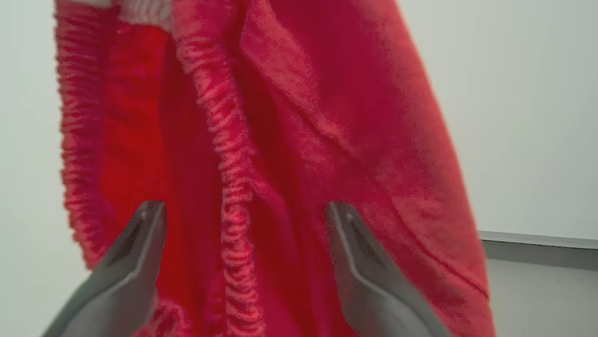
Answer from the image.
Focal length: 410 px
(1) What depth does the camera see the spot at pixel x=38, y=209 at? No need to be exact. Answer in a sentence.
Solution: I'd say 69 centimeters.
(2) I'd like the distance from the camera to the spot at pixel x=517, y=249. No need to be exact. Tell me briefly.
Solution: 87 centimeters.
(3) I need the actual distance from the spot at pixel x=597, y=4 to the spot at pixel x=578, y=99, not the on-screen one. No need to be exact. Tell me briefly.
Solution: Close to 14 centimeters.
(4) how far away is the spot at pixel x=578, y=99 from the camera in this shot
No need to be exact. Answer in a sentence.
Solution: The camera is 68 centimeters from the spot at pixel x=578, y=99.
